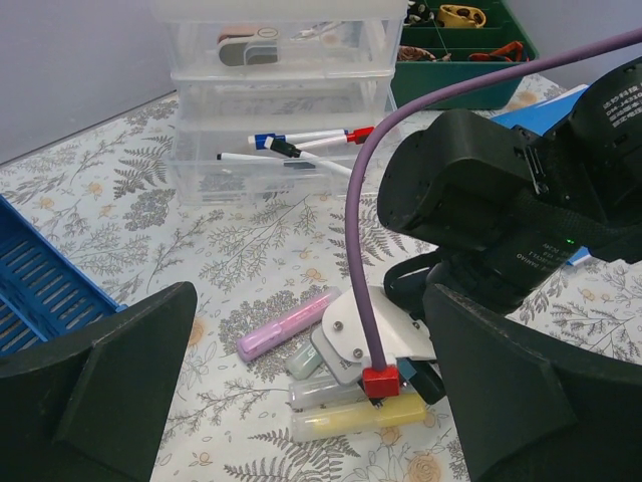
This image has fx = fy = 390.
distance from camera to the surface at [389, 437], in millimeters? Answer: 344 mm
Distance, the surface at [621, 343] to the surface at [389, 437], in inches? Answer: 10.3 in
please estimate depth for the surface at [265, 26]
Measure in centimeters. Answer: 39.5 cm
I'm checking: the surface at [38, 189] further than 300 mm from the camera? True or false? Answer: true
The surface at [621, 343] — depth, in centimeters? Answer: 39.7 cm
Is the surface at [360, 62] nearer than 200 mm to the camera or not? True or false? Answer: false
